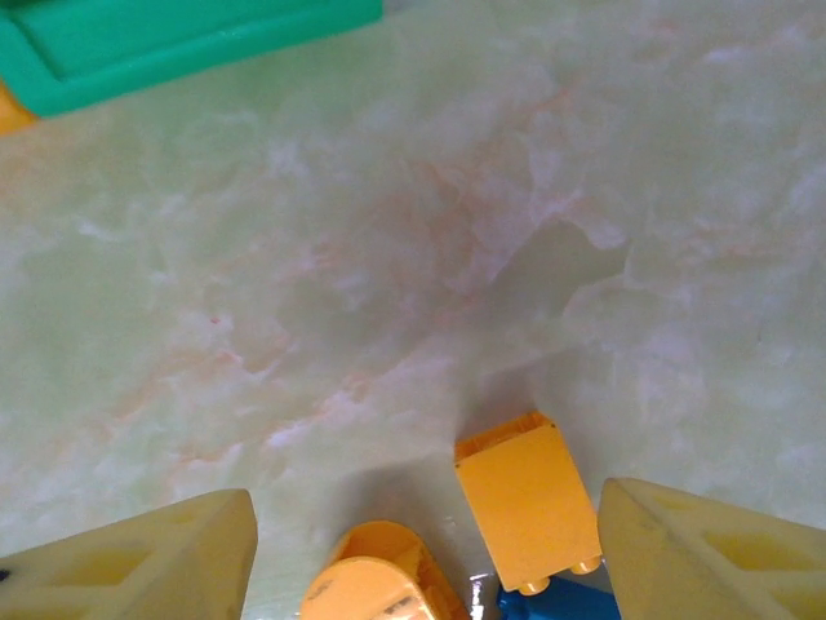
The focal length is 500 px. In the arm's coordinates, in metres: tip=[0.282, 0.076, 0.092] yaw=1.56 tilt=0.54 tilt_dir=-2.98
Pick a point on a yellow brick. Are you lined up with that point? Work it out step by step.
Yellow brick: pixel (525, 505)
Going straight down, the gripper lands at: (449, 440)
Offset right in the picture ≈ 0.022 m
Offset up in the picture ≈ -0.013 m
Picture right, in the arm's axes = (cos(yaw), sin(yaw)) = (cos(1.56), sin(1.56)) = (0.011, 1.000)
Picture up, in the arm's axes = (-sin(yaw), cos(yaw)) = (-1.000, 0.011)
Move = offset right × picture right + offset up × picture up = 0.022 × (0.011, 1.000) + (-0.013) × (-1.000, 0.011) = (0.013, 0.022) m
New position = tip + move = (0.282, 0.076) + (0.013, 0.022) = (0.295, 0.098) m
Distance to move = √(0.013² + 0.022²) = 0.026 m
Lined up (within 0.02 m)? 0.026 ≥ 0.02, so no
